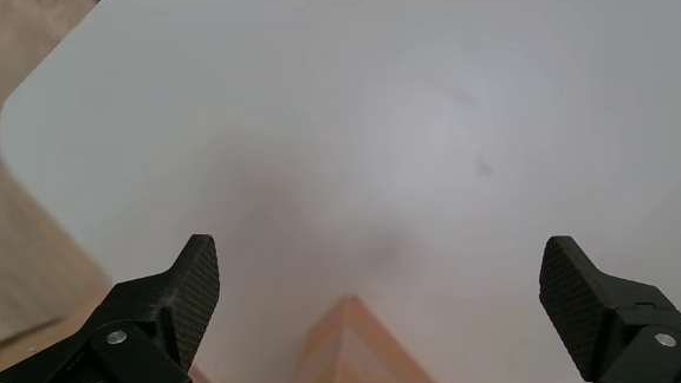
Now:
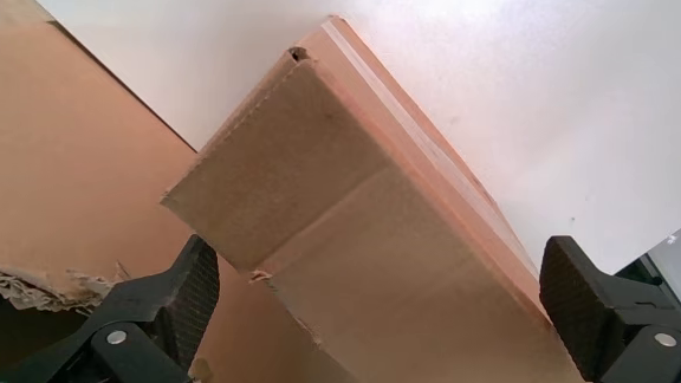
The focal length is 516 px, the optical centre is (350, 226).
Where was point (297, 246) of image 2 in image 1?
out of view
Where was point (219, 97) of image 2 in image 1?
[233, 359]
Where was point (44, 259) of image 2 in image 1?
out of view
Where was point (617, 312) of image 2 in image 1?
on the gripper
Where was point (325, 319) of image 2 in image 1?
out of view
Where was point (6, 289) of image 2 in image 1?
out of view
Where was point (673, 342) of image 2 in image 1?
on the gripper
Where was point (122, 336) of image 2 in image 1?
on the gripper
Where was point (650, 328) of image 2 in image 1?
on the gripper
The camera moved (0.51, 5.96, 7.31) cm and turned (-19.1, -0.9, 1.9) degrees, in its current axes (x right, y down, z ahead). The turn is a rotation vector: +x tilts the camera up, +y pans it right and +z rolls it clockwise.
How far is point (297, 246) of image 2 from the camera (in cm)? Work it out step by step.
Same point in image 1: out of view, so can't triangulate
Depth by eye ≈ 13.8 cm
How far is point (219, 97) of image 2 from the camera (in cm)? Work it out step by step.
Same point in image 1: (233, 359)
Lens distortion: small
Corrected for the turn = (233, 359) rotated by (19.1, 0.9, -1.9) degrees = (246, 187)
Parallax in y = 187 - 97 = 90 px
Pixels from centre = 187 - 226 = -39 px
Depth = (focal length × move down - pixels from centre × move ahead) / parallax = (516 × 5.96 - (-39) × 7.31) / 90 = (3075.36 - (-285.09)) / 90 = 3360.45 / 90 = 37.3 cm
